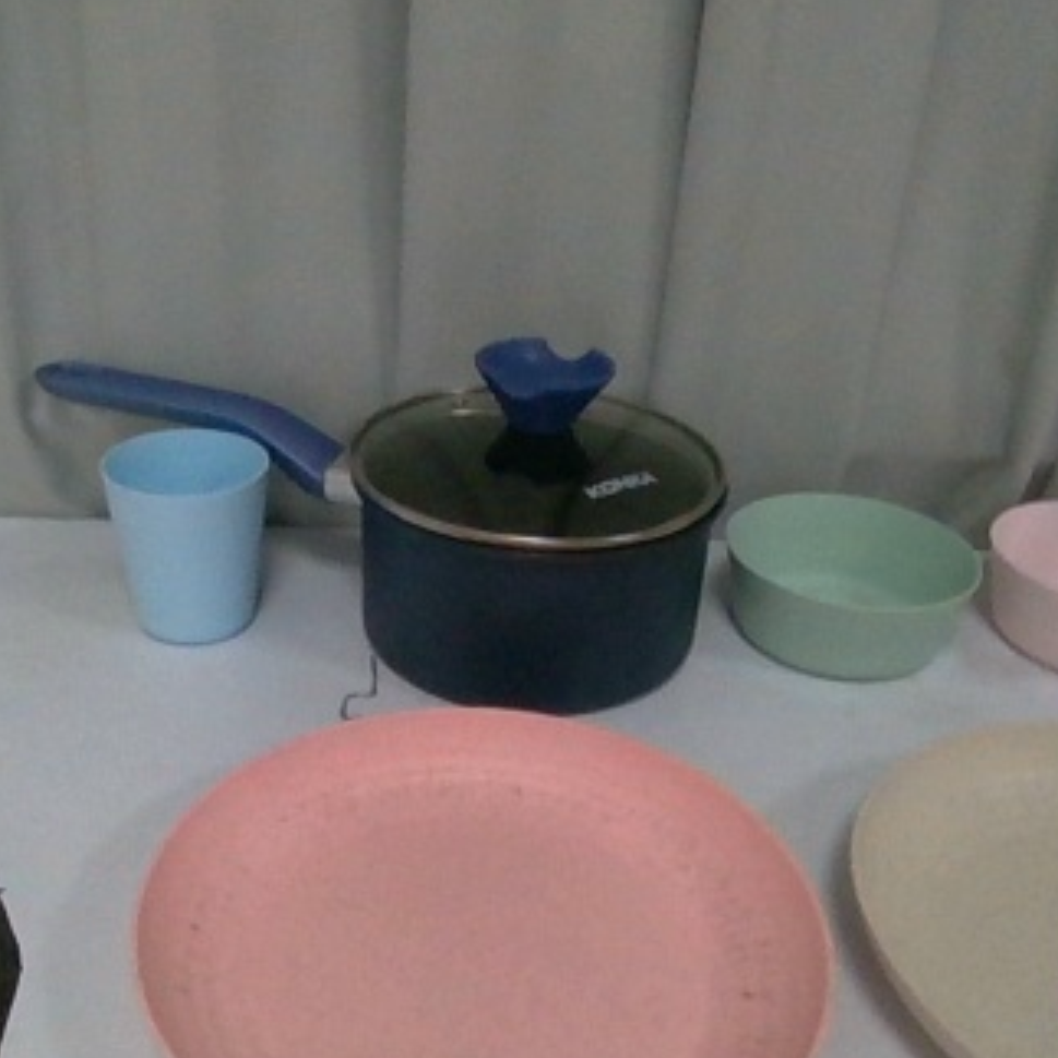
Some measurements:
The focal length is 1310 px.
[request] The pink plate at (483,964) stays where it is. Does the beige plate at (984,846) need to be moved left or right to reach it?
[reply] left
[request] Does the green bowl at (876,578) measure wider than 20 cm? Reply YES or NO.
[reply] NO.
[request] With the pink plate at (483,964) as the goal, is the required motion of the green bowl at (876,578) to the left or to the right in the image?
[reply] left
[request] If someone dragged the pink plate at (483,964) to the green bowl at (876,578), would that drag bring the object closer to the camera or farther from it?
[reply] farther
